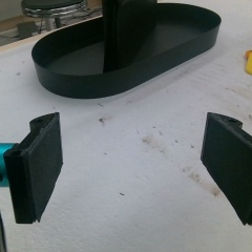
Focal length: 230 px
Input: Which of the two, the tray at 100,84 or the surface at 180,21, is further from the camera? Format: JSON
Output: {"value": "surface at 180,21"}
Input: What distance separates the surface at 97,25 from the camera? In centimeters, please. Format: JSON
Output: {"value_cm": 36.0}
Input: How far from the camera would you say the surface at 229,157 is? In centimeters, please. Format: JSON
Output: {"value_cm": 9.3}
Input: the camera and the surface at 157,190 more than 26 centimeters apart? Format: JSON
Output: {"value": false}
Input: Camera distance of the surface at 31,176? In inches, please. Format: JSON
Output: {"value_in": 2.9}
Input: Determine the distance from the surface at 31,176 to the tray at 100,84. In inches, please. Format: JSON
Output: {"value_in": 7.0}
